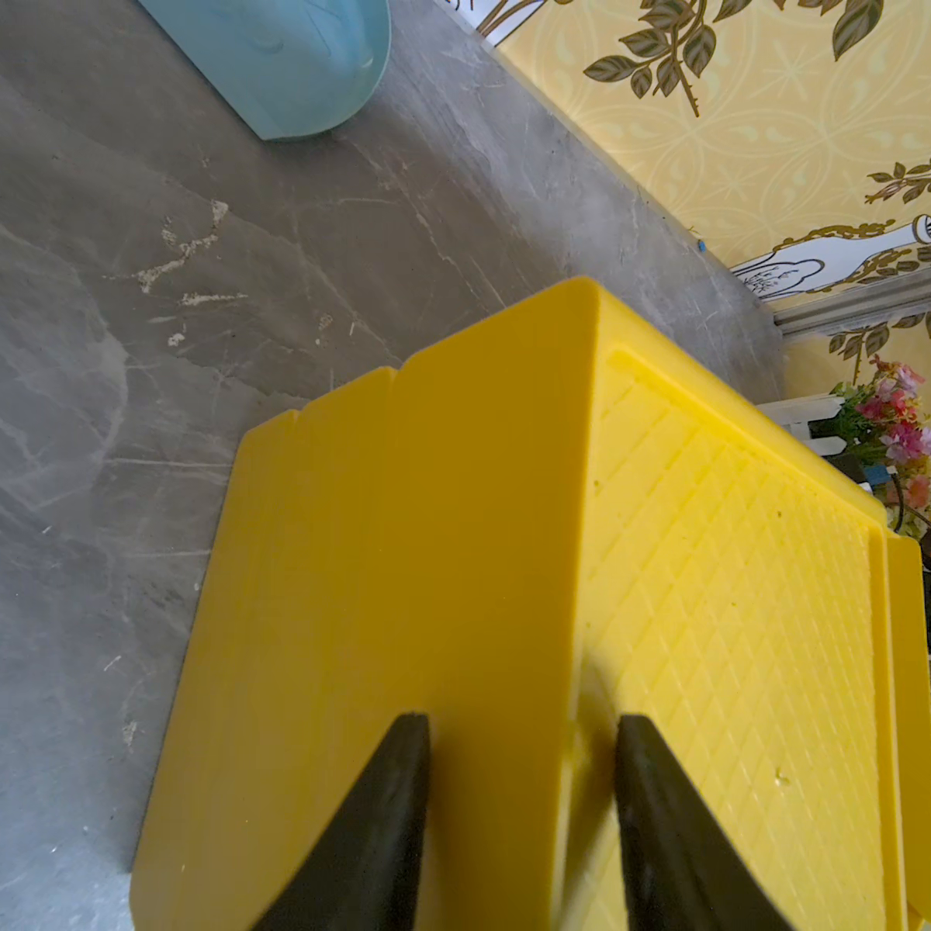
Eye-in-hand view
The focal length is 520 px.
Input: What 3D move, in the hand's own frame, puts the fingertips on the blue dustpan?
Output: Left 11.9 cm; up 13.9 cm; forward 28.3 cm.
